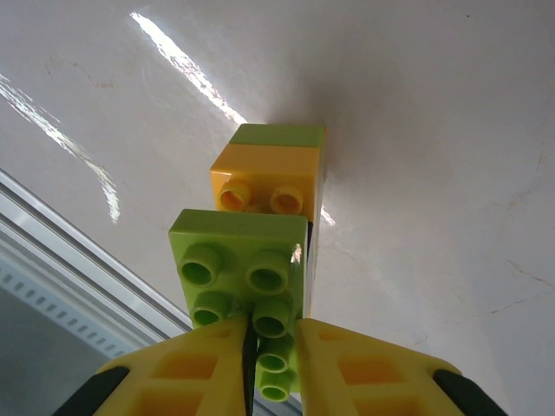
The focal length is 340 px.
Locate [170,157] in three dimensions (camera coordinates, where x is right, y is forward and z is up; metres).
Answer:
(-0.060, 0.193, 0.029)

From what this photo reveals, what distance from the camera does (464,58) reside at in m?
0.14

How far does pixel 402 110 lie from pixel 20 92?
0.20 metres

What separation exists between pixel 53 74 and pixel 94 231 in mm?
108

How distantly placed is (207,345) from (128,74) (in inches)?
5.84

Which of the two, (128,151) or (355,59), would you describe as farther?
(128,151)

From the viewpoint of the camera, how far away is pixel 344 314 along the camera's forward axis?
0.24 metres

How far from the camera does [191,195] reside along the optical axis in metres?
0.21

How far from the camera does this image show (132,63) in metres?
0.17

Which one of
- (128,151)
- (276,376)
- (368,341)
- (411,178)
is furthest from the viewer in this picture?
(128,151)

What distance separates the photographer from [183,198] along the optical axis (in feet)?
0.68

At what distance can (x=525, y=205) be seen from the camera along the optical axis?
170 mm

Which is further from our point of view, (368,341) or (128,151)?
(128,151)

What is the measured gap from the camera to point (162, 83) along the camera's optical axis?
0.553ft

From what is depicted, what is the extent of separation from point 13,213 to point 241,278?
242 mm

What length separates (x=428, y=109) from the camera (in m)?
0.15

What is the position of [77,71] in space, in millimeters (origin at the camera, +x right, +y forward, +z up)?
(-102, 173, 70)

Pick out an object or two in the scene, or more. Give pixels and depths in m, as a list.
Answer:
- lime green brick (239,260): 0.085 m
- table (416,130): 0.159 m
